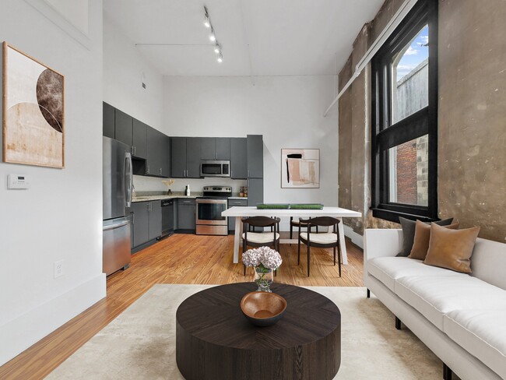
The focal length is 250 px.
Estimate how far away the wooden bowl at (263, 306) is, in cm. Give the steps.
Endpoints: (240, 306), (287, 306)
Physical span ≈ 26.9 cm
Span in pixels = 287 − 240 = 47 px
Distance = focal length × physical span / span in pixels = 250 × 26.9 / 47 = 143.1 cm
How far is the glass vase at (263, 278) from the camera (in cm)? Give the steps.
Endpoints: (263, 267), (263, 291)
Physical span ≈ 14.8 cm
Span in pixels = 291 − 267 = 24 px
Distance = focal length × physical span / span in pixels = 250 × 14.8 / 24 = 154.2 cm
